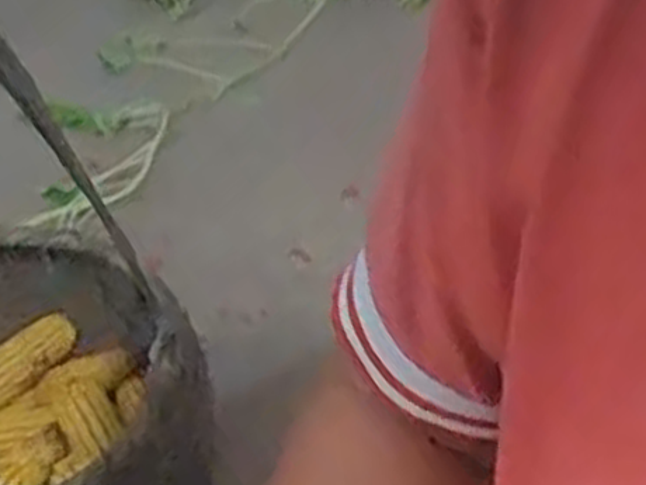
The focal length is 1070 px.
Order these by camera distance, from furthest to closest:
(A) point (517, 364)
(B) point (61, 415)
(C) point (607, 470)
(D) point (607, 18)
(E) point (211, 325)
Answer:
(E) point (211, 325) > (B) point (61, 415) > (A) point (517, 364) > (C) point (607, 470) > (D) point (607, 18)

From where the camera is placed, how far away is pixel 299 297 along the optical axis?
137.2 cm

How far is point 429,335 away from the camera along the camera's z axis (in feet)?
1.07

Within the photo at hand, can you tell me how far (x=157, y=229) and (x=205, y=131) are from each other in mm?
274

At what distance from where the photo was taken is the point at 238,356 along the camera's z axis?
1.28 m

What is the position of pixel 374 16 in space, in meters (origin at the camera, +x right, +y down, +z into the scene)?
(0.096, -0.423, 2.005)

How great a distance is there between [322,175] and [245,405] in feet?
1.86

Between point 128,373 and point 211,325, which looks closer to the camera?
point 128,373

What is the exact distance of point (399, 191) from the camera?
1.085 ft

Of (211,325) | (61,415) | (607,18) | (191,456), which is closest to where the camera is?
(607,18)

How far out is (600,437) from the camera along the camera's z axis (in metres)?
0.24

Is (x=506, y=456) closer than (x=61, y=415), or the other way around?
(x=506, y=456)

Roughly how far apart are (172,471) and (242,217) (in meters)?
0.77

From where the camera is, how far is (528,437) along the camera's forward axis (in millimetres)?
269

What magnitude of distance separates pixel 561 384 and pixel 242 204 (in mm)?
1331

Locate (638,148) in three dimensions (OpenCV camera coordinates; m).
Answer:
(0.064, -0.019, 0.219)

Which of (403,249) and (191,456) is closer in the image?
(403,249)

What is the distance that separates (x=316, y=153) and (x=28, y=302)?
2.383 ft

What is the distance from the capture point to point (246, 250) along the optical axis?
146.8 centimetres

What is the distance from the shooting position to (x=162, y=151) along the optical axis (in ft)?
5.41

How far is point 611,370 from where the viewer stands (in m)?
0.23

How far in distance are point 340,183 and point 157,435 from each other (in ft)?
2.98

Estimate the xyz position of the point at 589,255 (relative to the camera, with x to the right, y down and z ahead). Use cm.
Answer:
(5.8, 0.3, 23.4)
